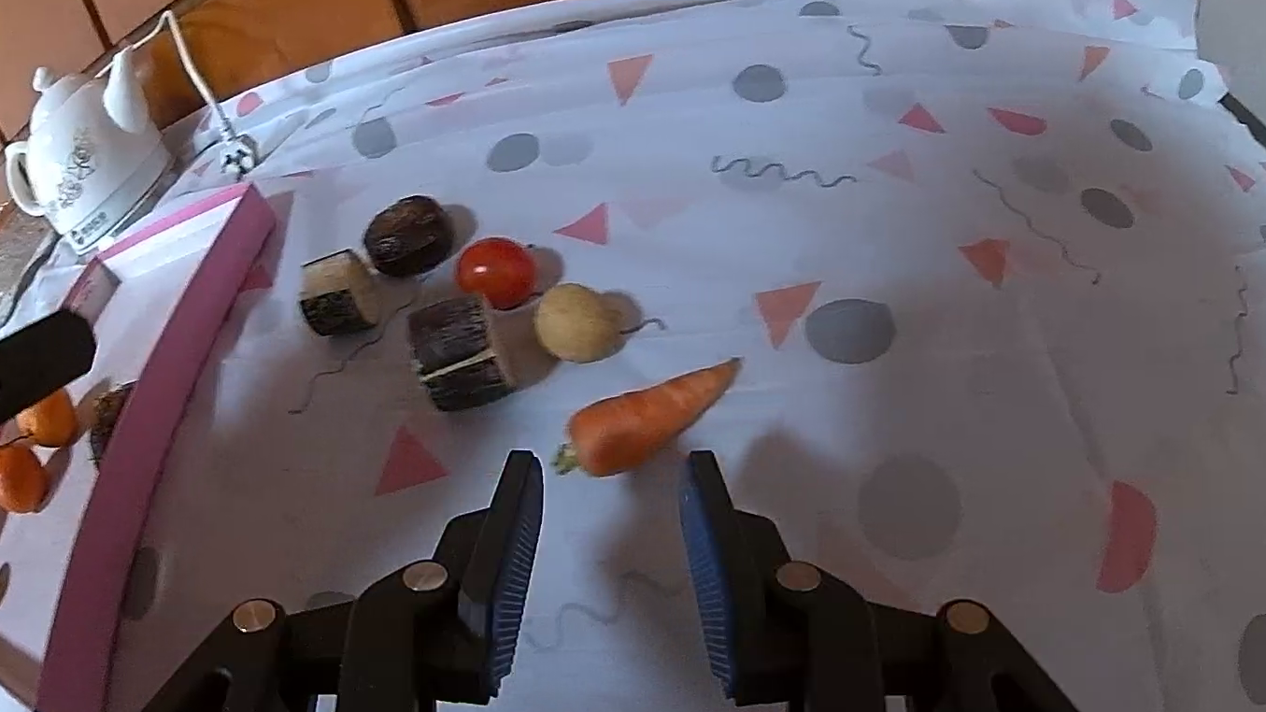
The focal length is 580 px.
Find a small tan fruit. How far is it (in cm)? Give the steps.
Position in the image: (577, 324)
Opposite edges: (535, 328), (616, 316)
Apparent size = √((616 - 535)² + (328 - 316)²) = 82 px
True size ≈ 2.7 cm
Depth = focal length · true size / apparent size = 580 · 2.7 / 82 = 19.1 cm
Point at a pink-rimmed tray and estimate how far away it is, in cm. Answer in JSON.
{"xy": [157, 295], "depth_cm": 28.1}
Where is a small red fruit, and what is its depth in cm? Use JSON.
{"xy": [500, 270], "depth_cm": 21.1}
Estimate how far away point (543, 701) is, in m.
0.117
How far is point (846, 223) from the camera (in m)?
0.218
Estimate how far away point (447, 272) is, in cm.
24.4
